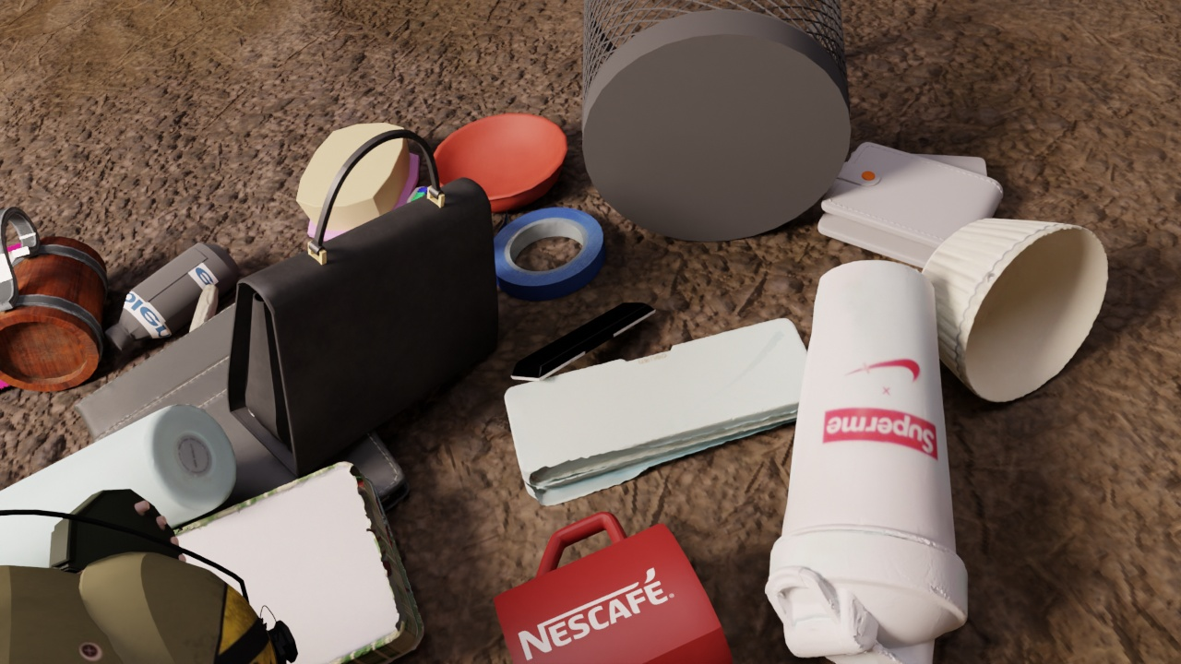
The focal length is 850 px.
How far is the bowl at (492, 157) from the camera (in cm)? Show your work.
Opposite edges: (434, 152), (567, 152)
Actual size ≈ 11.8 cm
Size in pixels = 567 - 434 = 133 px
Distance from the camera = focal length * actual size / size in pixels = 850 * 11.8 / 133 = 75.4 cm
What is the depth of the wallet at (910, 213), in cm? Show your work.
Opposite edges: (826, 193), (992, 216)
Actual size ≈ 12.8 cm
Size in pixels = sqrt((992 - 826)^2 + (216 - 193)^2) = 168 px
Distance from the camera = focal length * actual size / size in pixels = 850 * 12.8 / 168 = 64.8 cm
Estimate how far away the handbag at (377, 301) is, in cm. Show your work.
Opposite edges: (479, 184), (258, 442)
Actual size ≈ 20.9 cm
Size in pixels = sqrt((479 - 258)^2 + (442 - 184)^2) = 340 px
Distance from the camera = focal length * actual size / size in pixels = 850 * 20.9 / 340 = 52.2 cm
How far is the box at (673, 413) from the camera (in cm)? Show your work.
Opposite edges: (514, 449), (803, 369)
Actual size ≈ 19.3 cm
Size in pixels = sqrt((803 - 514)^2 + (449 - 369)^2) = 300 px
Distance from the camera = focal length * actual size / size in pixels = 850 * 19.3 / 300 = 54.7 cm
